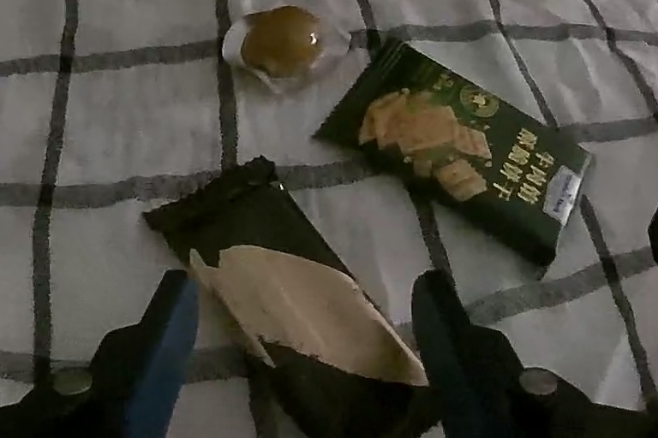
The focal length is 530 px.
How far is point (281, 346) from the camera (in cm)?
12.6
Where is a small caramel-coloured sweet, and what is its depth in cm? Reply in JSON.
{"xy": [284, 44], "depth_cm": 17.6}
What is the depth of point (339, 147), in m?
0.17
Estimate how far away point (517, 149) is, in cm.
16.2
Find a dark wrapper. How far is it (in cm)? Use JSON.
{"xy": [440, 133], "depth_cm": 16.3}
